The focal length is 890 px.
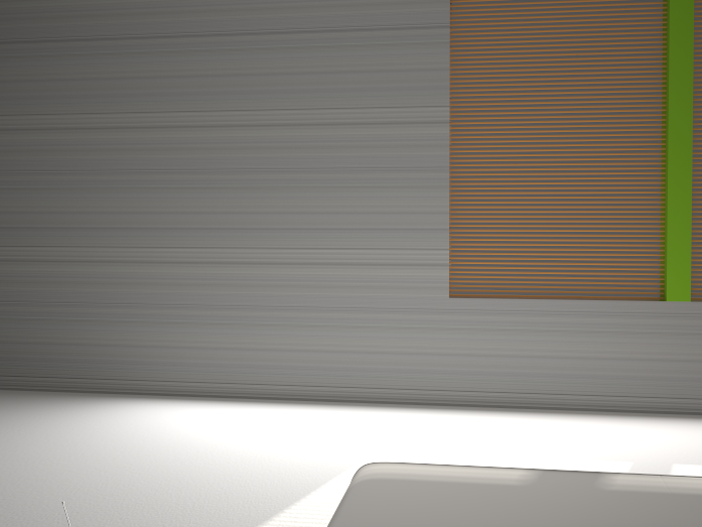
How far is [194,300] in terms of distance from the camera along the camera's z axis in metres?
5.72

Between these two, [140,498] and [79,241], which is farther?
[79,241]

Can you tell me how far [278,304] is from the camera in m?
5.63

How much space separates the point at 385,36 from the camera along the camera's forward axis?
17.8ft

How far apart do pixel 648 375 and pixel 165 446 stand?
2.81 m

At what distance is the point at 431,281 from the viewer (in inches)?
215

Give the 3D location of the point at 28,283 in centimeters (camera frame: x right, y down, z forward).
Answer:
(-214, 13, 589)

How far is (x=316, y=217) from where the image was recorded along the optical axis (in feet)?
18.2

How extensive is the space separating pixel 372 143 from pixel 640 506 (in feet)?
12.1

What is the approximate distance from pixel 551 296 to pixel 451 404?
90 centimetres

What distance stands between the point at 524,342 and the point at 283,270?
1.55m

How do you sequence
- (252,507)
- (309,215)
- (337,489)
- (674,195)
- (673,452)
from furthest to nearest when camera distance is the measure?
(309,215) → (674,195) → (673,452) → (337,489) → (252,507)

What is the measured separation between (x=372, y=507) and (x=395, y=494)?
111mm

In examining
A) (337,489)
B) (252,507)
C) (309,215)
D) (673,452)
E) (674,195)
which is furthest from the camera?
(309,215)

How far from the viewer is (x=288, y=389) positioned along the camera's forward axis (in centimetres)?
565

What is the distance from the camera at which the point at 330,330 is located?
5.59 meters

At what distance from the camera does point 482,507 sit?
2.04m

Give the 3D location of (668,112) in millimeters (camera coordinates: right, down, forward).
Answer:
(1853, -884, 5199)

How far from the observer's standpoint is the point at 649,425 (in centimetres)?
500

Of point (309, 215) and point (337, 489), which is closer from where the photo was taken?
point (337, 489)

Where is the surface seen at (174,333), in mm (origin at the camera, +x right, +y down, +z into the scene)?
(-1138, 447, 5750)

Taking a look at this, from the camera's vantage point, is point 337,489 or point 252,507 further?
point 337,489

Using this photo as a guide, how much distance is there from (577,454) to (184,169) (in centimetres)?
295
